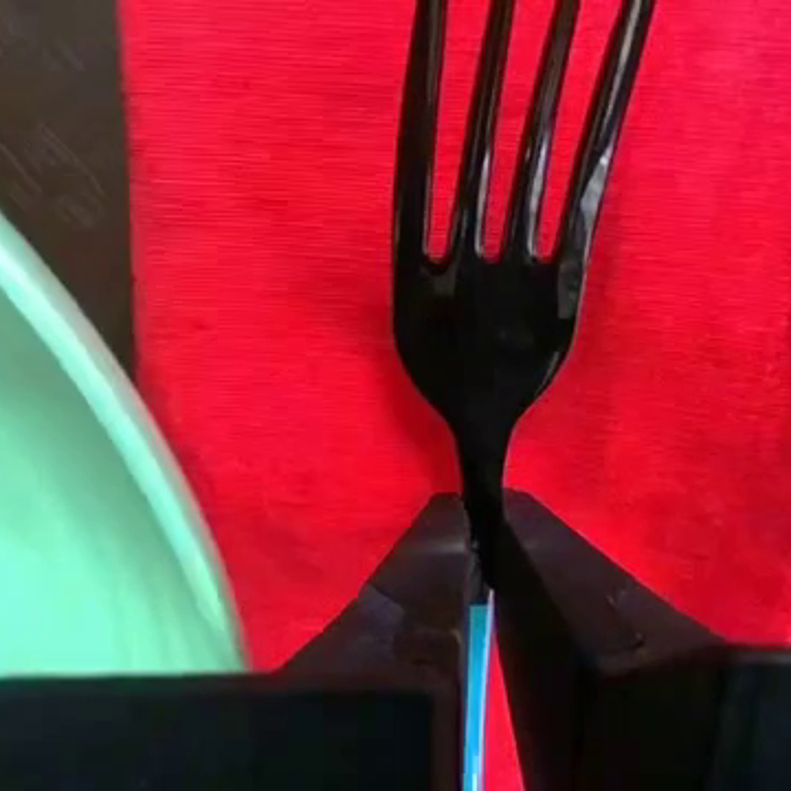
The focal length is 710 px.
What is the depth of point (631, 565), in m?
0.112
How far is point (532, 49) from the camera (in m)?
0.087
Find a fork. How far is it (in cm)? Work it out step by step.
Pixel: (484, 310)
Edge pixels: (394, 251), (581, 297)
Size in pixels = sqrt((581 - 394)**2 + (297 - 251)**2) = 193 px
Physical size ~ 2.5 cm
Depth = focal length * physical size / size in pixels = 710 * 2.5 / 193 = 9.2 cm
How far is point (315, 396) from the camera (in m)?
0.107
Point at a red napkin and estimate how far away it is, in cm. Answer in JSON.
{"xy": [697, 440], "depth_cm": 10.4}
